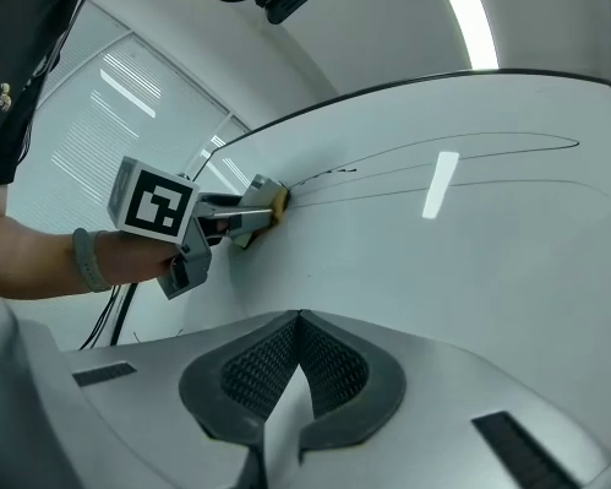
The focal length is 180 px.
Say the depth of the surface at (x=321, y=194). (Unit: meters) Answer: About 0.250 m
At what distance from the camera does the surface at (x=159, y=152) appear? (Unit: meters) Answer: About 0.854 m
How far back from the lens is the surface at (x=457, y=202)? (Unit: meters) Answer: About 0.152 m
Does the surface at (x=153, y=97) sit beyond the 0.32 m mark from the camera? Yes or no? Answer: Yes
